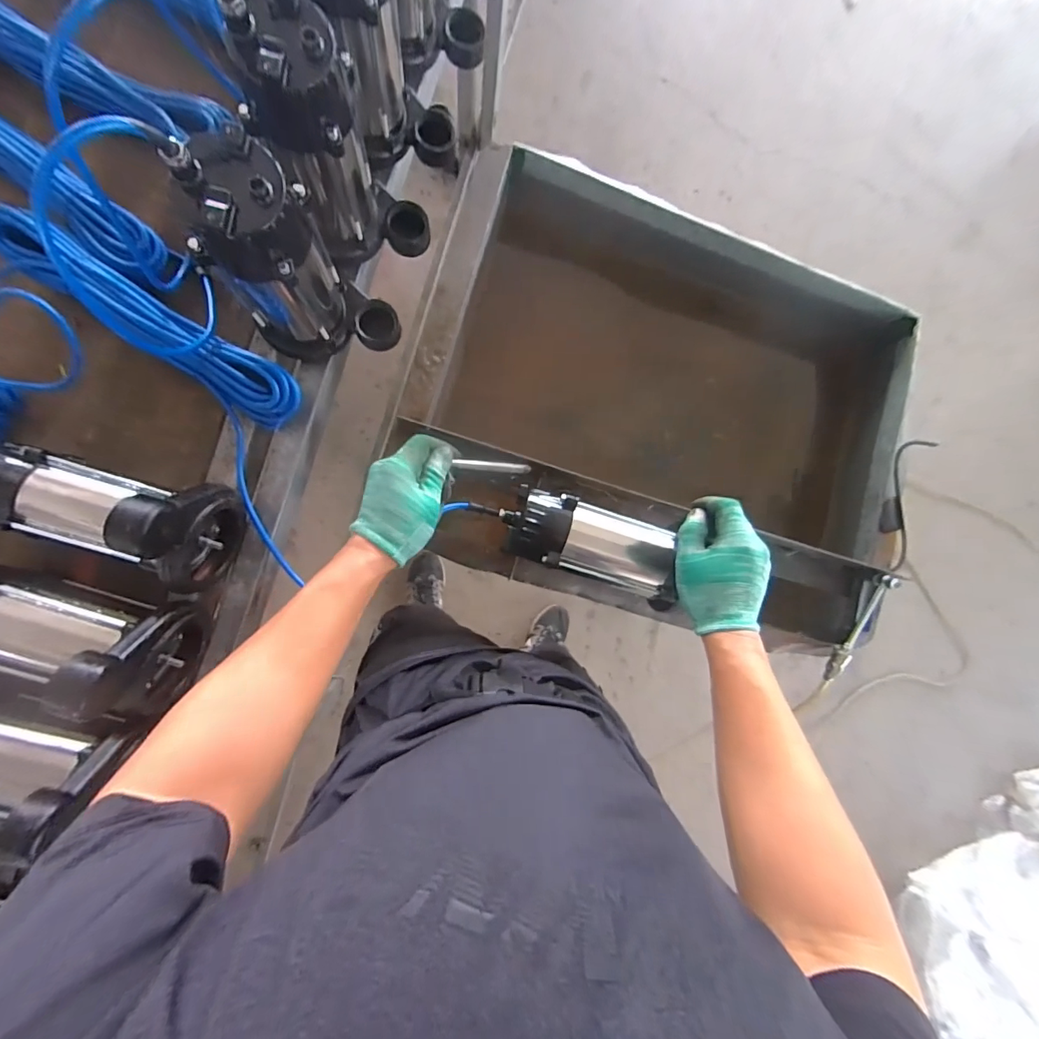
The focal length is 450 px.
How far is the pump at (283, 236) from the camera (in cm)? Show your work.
Edge pixels: (171, 140), (335, 354)
Physical size ~ 28.2 cm
Apparent size = sqrt((335 - 171)**2 + (354 - 140)**2) = 270 px
Distance = focal length * physical size / apparent size = 450 * 28.2 / 270 = 47.0 cm
